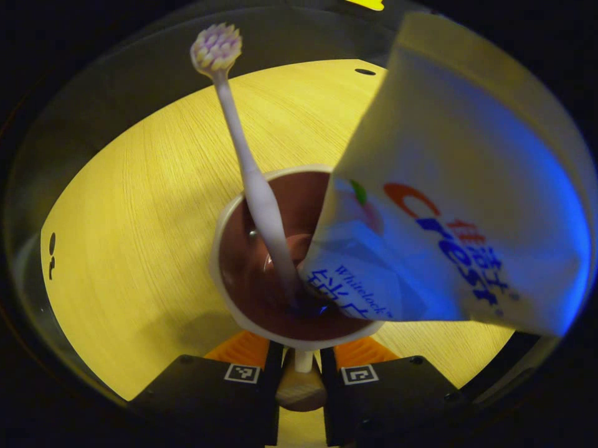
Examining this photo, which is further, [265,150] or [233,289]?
[265,150]

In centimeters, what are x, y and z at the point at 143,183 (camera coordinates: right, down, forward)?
(-21.5, -6.6, 20.8)

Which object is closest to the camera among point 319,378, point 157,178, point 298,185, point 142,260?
point 319,378

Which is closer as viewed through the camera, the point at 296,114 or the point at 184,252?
the point at 184,252

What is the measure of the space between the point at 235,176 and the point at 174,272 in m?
0.134

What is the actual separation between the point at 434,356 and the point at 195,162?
0.387 m

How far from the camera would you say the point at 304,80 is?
0.950 feet

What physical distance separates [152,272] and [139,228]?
67mm

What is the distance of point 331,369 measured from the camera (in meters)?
0.066

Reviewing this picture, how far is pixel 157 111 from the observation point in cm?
25.9

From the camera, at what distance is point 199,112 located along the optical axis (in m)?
0.255

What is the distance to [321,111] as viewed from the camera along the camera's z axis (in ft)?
0.817

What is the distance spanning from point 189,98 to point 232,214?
37.7cm

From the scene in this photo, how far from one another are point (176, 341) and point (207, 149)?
25.8 centimetres

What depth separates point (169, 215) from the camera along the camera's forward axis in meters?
0.192

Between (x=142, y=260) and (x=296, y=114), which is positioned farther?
(x=296, y=114)

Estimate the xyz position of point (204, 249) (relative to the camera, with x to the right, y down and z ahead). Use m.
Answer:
(-0.093, 0.027, 0.179)

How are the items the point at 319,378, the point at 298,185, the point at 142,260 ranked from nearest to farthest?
the point at 319,378, the point at 298,185, the point at 142,260

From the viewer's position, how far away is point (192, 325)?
0.491ft

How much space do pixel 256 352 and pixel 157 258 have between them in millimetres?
165

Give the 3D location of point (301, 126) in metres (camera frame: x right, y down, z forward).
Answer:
(0.003, -0.147, 0.235)

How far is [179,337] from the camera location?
0.470ft

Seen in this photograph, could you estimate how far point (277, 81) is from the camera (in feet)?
0.945
